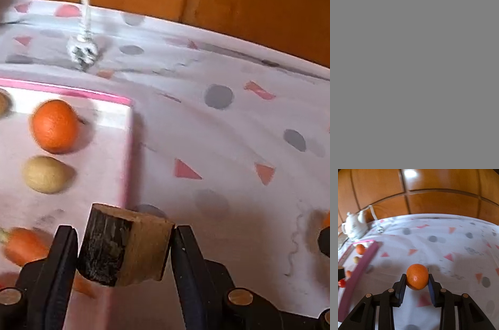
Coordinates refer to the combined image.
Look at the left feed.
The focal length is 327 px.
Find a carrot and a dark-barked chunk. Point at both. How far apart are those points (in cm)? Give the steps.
Carrot: pixel (24, 245), depth ≈ 16.4 cm
Dark-barked chunk: pixel (128, 251), depth ≈ 10.3 cm
Gap across the image ≈ 5.7 cm
Depth gap = 16.4 - 10.3 = 6.1 cm
Straight-line distance = √(gap across the image² + depth gap²) = √(5.7² + 6.1²) = 8.3 cm
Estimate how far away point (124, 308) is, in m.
0.166
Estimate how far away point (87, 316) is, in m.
0.158
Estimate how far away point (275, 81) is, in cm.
40.7
